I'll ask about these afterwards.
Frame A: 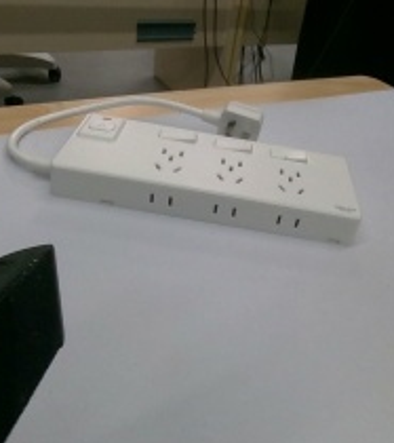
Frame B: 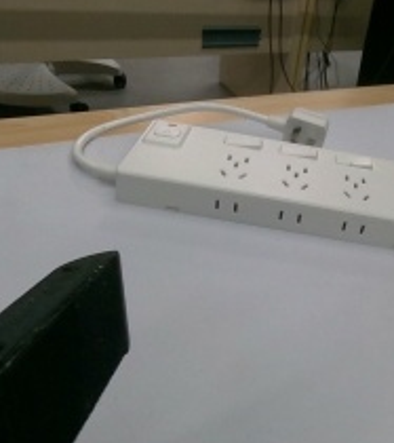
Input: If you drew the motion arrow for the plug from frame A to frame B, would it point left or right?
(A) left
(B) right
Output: (B)
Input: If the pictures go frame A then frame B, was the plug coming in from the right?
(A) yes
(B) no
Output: (B)
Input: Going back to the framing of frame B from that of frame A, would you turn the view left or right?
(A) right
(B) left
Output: (B)
